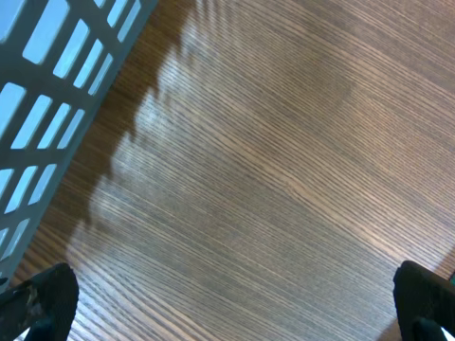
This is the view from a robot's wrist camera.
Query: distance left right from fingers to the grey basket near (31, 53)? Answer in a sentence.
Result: Measured sideways from the fingers, the position of the grey basket near (31, 53) is 8.8 cm left.
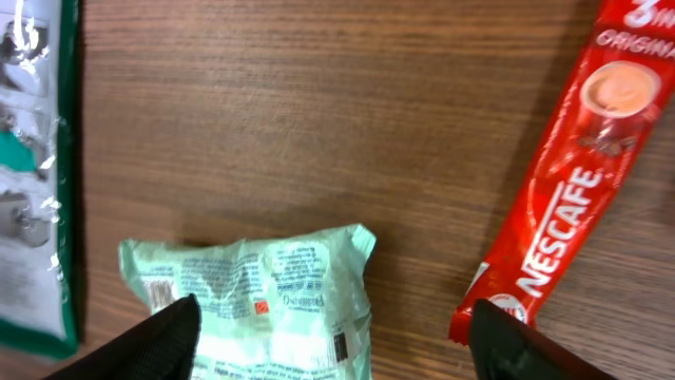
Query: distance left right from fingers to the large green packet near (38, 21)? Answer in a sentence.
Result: Measured sideways from the fingers, the position of the large green packet near (38, 21) is 15.4 cm left.
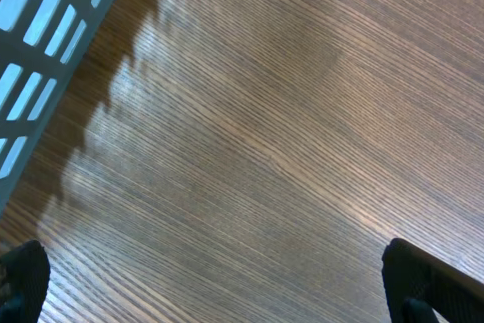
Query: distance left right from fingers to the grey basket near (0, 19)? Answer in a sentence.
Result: Measured sideways from the fingers, the position of the grey basket near (0, 19) is 8.8 cm left.
